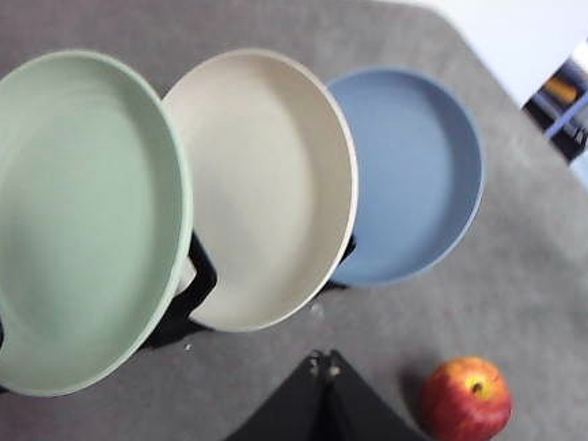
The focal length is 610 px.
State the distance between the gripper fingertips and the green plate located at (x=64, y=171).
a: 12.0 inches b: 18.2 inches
a: 12.0 inches
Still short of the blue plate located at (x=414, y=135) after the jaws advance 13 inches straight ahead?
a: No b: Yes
b: Yes
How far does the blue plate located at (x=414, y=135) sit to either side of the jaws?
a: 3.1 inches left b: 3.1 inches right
b: 3.1 inches right
